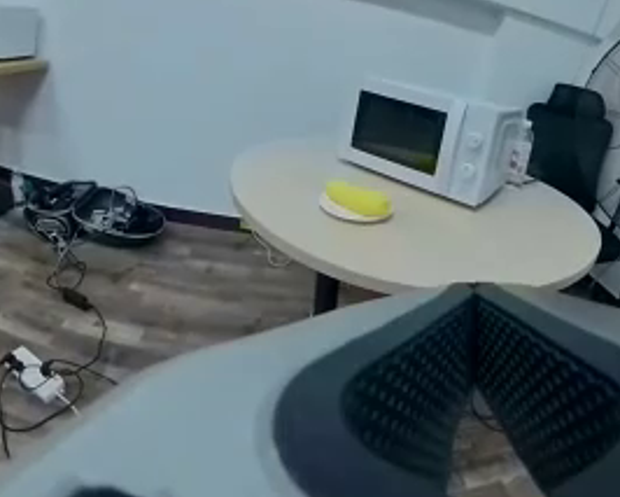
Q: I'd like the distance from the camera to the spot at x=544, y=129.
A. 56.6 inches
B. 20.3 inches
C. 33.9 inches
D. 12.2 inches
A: A
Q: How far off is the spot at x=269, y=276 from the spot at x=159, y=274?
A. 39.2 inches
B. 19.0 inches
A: B
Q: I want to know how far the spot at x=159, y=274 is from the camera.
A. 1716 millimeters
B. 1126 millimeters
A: A
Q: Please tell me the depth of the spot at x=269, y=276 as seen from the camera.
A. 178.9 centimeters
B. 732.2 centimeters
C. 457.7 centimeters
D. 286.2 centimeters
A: A
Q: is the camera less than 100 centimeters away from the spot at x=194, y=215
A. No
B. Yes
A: A
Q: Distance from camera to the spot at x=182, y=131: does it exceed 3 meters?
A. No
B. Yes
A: A
